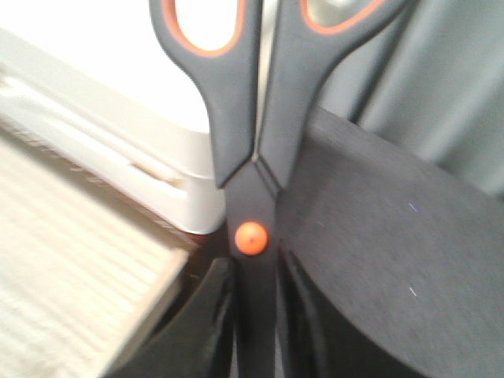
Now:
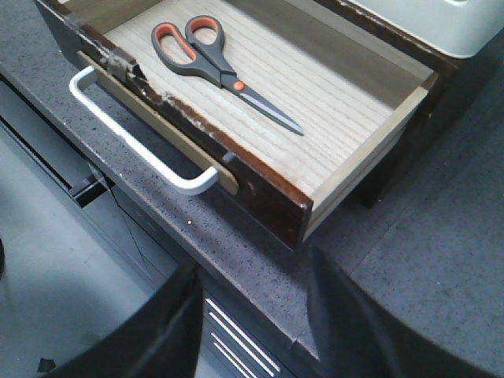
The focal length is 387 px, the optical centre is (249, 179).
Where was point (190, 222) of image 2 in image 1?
out of view
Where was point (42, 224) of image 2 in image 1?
out of view
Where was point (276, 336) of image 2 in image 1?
out of view
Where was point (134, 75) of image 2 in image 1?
out of view
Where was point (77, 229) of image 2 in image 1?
out of view
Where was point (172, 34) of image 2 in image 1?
out of view
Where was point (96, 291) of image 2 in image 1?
out of view
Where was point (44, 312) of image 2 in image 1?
out of view
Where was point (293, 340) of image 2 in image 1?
out of view
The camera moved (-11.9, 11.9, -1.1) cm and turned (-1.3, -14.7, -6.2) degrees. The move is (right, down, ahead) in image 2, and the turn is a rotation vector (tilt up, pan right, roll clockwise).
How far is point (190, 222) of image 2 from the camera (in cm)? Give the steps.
Same point in image 1: out of view, so can't triangulate
Depth by eye ≈ 43.2 cm
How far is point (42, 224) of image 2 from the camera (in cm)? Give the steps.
Same point in image 1: out of view, so can't triangulate
Depth by eye ≈ 136.3 cm
